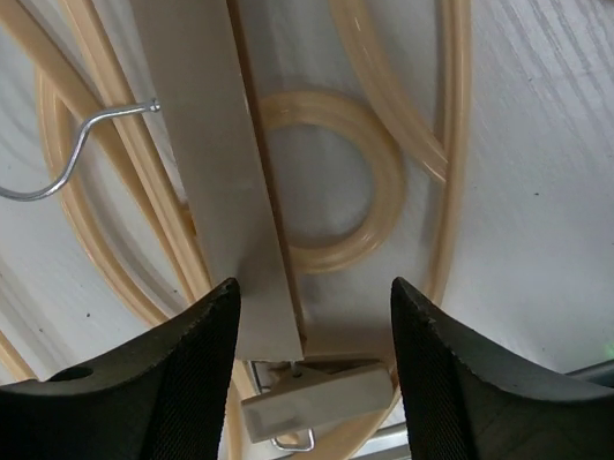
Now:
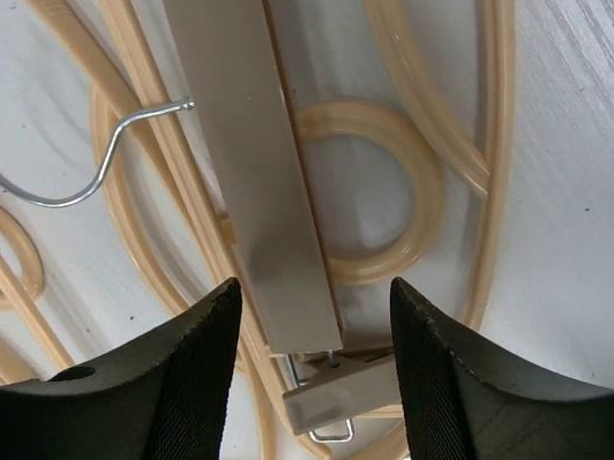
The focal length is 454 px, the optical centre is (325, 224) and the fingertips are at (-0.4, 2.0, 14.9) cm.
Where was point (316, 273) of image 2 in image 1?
[276, 267]
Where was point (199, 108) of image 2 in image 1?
[164, 110]
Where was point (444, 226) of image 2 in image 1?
[405, 213]
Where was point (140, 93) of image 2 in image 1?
[101, 92]
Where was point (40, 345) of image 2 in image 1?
out of view
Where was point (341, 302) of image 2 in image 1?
[301, 292]
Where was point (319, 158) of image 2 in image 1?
[281, 147]
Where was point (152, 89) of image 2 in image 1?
[115, 87]
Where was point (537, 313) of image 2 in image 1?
[492, 293]
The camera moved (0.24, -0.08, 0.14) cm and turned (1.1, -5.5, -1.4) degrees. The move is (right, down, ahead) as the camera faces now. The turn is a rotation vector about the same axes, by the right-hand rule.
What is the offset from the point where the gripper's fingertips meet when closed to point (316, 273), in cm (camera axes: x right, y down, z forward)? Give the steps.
Match in image 1: (276, 267)
Lens distortion: small
Corrected for the turn = (276, 267) rotated by (-1.1, 5.5, 1.4) degrees = (319, 275)
Parallax in x = 319 − 316 = 3 px, too small to triangulate
Estimated depth ≈ 15.0 cm
Right of the camera = (x − centre x) × depth ÷ focal length = (316 − 325) × 15.0 ÷ 454 = -0.3 cm
Down from the camera = (y − centre y) × depth ÷ focal length = (273 − 224) × 15.0 ÷ 454 = 1.6 cm
Offset = (right, down, depth) − fingertips = (-0.3, 1.6, 15.0) − (-0.4, 2.0, 14.9) = (0.1, -0.4, 0.1) cm
Would closing now pinch that exact spot? yes
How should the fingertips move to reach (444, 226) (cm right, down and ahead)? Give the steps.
Match in image 1: (405, 213)
Lens distortion: small
Corrected for the turn = (405, 213) rotated by (-1.1, 5.5, 1.4) degrees = (451, 224)
Parallax in x = 451 − 444 = 7 px, too small to triangulate
Estimated depth ≈ 15.0 cm
Right of the camera = (x − centre x) × depth ÷ focal length = (444 − 325) × 15.0 ÷ 454 = 3.9 cm
Down from the camera = (y − centre y) × depth ÷ focal length = (226 − 224) × 15.0 ÷ 454 = 0.1 cm
Offset = (right, down, depth) − fingertips = (3.9, 0.1, 15.0) − (-0.4, 2.0, 14.9) = (4.3, -1.9, 0.1) cm
Would closing now pinch that exact spot? no
